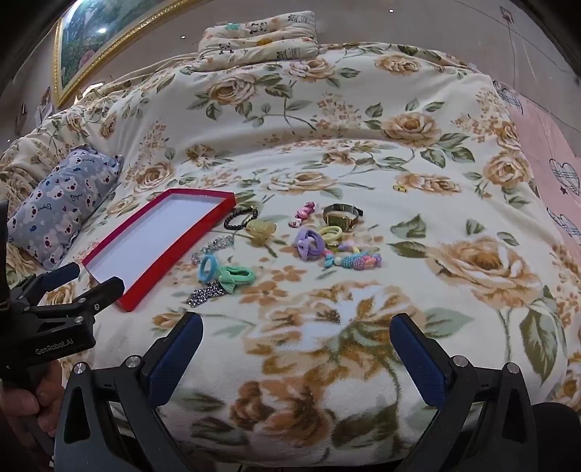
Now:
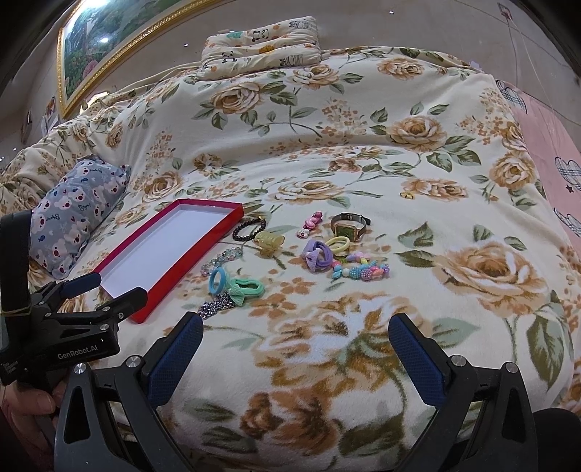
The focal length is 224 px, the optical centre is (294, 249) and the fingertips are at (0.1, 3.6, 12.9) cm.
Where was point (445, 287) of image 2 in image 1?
[437, 277]
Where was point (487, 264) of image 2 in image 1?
[479, 257]
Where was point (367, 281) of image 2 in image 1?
[359, 270]
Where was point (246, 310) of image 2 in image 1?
[236, 297]
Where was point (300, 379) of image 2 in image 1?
[291, 367]
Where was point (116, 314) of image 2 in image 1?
[92, 306]
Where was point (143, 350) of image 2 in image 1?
[135, 346]
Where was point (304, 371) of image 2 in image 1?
[295, 359]
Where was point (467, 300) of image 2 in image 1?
[460, 291]
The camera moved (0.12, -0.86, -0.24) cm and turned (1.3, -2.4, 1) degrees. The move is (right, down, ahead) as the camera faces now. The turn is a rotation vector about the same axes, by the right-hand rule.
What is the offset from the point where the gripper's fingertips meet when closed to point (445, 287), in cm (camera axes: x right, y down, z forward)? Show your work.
Match in image 1: (437, 277)
Lens distortion: too large to triangulate
Depth ≈ 20.2 cm
Right of the camera ≈ 16.4 cm
Down from the camera ≈ 4.1 cm
From the fingertips = (right, down, depth) - fingertips = (16.4, 4.1, 20.2) - (0.1, 3.6, 12.9) = (16.3, 0.5, 7.3) cm
If I closed now, would that point be between the fingertips? no
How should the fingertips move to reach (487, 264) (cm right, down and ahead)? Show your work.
Match in image 1: (479, 257)
Lens distortion: too large to triangulate
Depth ≈ 21.4 cm
Right of the camera ≈ 25.4 cm
Down from the camera ≈ 2.0 cm
From the fingertips = (right, down, depth) - fingertips = (25.4, 2.0, 21.4) - (0.1, 3.6, 12.9) = (25.3, -1.6, 8.5) cm
If I closed now, would that point be between the fingertips? no
